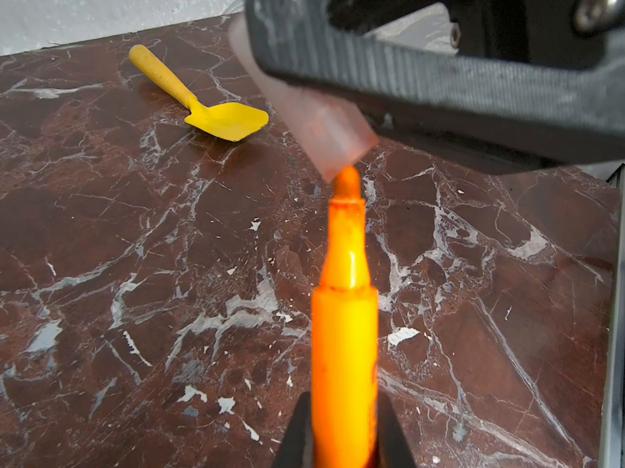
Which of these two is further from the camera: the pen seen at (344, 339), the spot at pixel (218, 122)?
spot at pixel (218, 122)
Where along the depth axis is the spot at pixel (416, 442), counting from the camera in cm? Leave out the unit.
20.6
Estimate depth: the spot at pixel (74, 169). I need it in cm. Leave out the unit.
32.5
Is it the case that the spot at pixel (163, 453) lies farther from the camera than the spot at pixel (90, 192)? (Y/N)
N
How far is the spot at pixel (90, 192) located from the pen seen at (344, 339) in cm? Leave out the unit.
32.1
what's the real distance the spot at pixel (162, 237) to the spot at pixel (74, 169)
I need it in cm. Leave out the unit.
11.7
